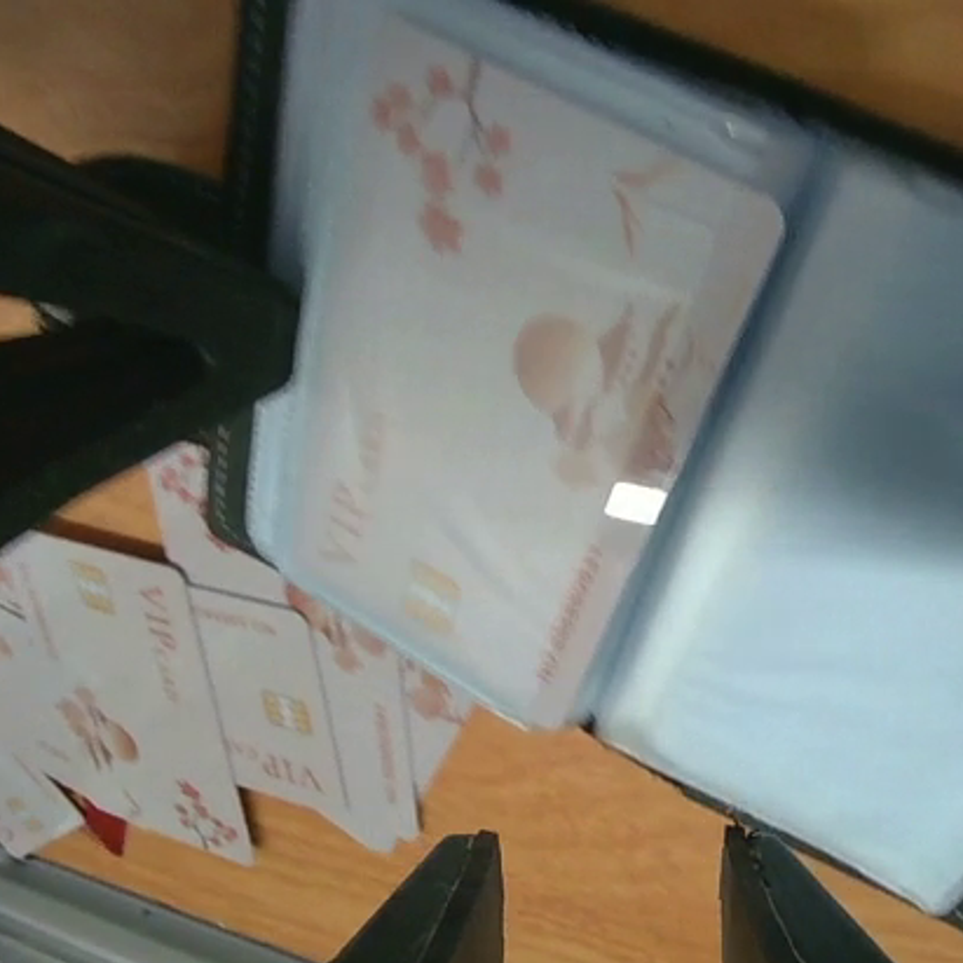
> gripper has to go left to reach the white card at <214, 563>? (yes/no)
yes
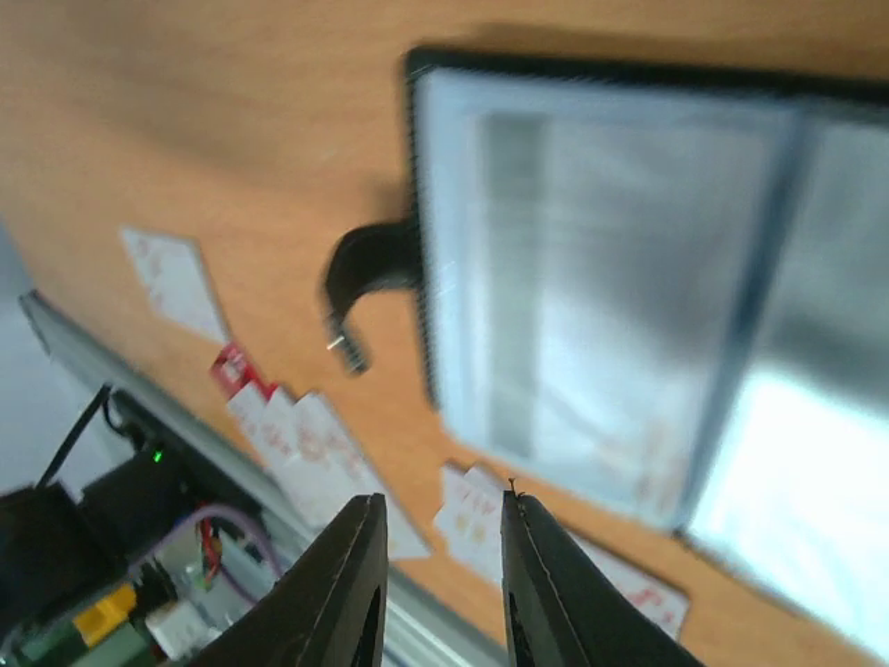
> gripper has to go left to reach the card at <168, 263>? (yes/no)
yes
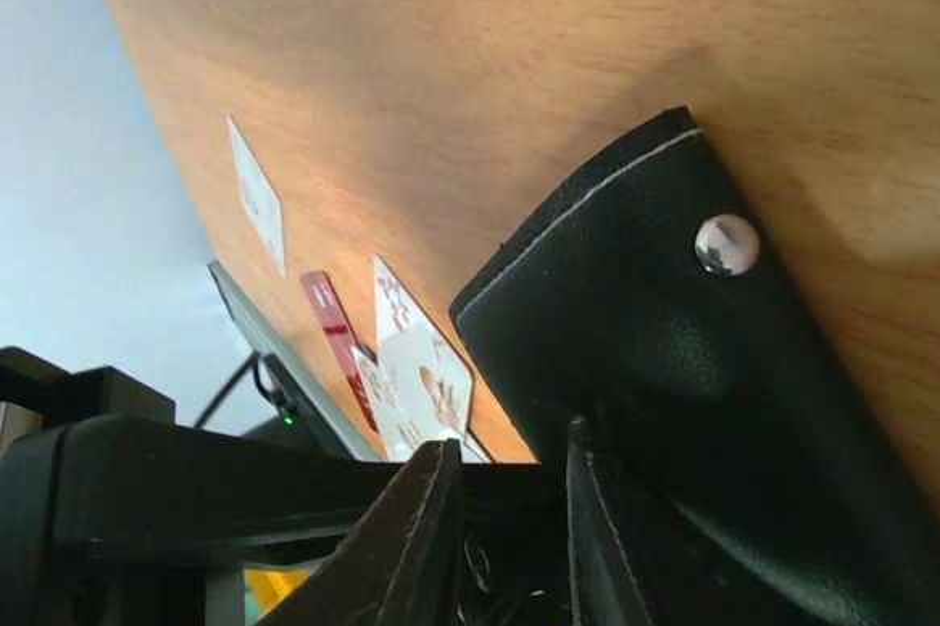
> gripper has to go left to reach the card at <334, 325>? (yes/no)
yes
